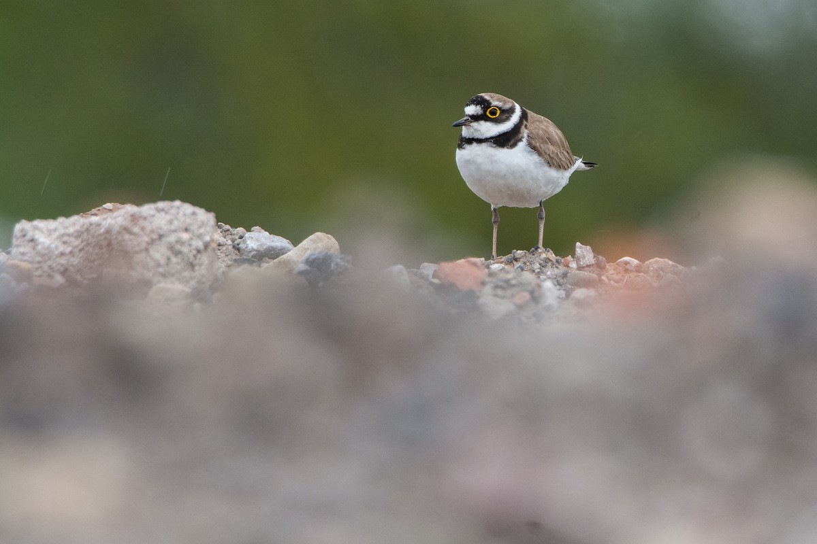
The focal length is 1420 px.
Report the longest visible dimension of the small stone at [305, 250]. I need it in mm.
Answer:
About 51 mm, I think.
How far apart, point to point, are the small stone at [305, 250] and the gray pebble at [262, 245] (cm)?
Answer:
Just about 7.7 cm.
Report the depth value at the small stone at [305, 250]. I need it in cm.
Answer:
I'd say 97.7 cm.
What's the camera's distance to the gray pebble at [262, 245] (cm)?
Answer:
Depth: 104.5 cm.
